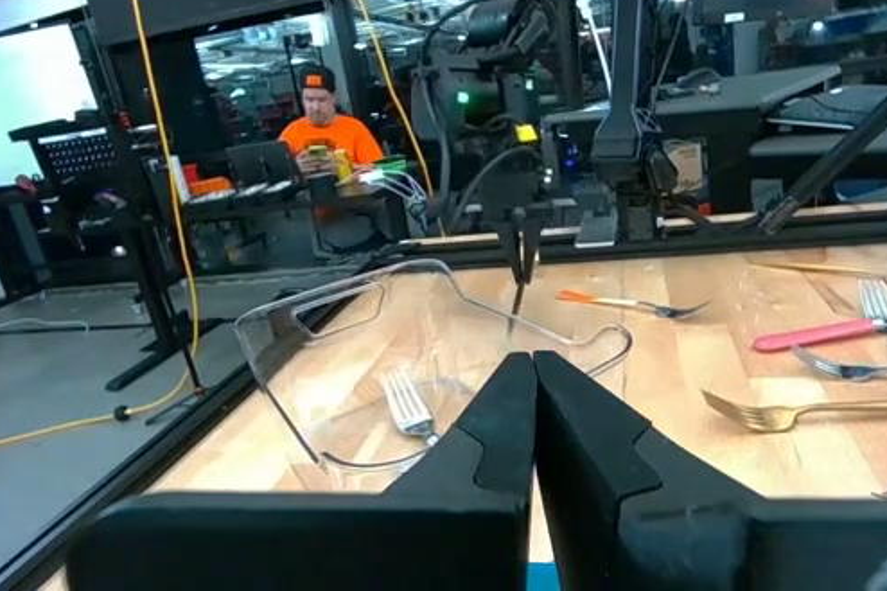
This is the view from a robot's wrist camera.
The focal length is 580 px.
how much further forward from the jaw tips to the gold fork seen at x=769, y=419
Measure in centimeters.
Around 23.3 centimeters to go.
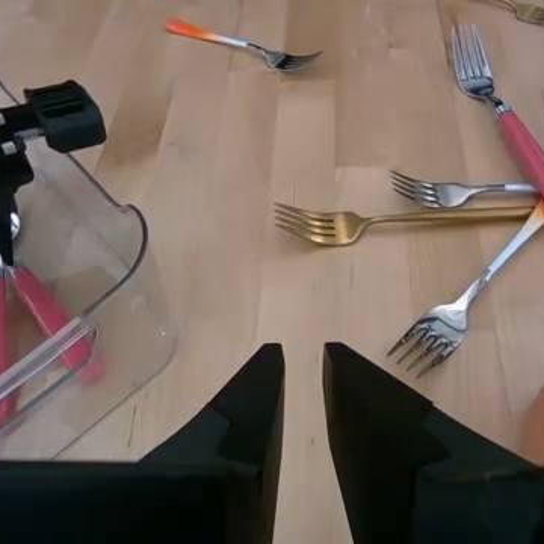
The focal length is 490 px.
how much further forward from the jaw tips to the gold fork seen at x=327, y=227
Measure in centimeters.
Around 22.6 centimeters to go.
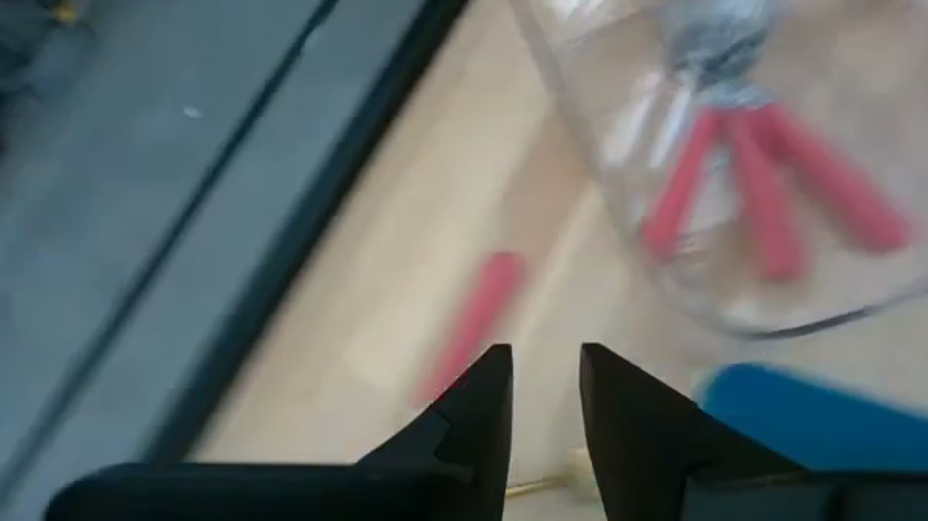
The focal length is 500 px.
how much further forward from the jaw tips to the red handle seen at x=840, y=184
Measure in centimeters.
Around 15.1 centimeters to go.
